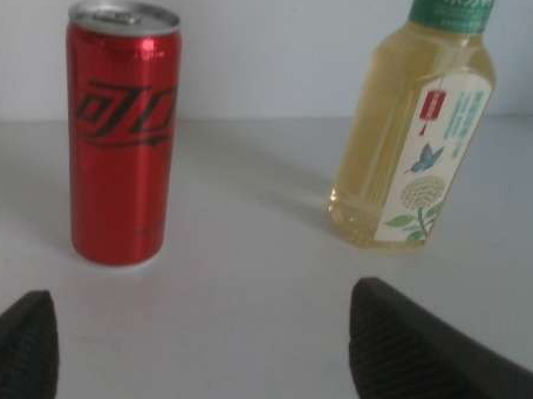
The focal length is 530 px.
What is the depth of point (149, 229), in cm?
31.8
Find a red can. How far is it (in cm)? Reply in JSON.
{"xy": [123, 32], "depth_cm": 24.4}
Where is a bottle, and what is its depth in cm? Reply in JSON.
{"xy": [428, 88], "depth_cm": 30.0}
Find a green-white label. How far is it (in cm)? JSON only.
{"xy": [453, 2], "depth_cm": 28.1}
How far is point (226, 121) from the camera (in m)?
0.513
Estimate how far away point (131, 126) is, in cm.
27.1
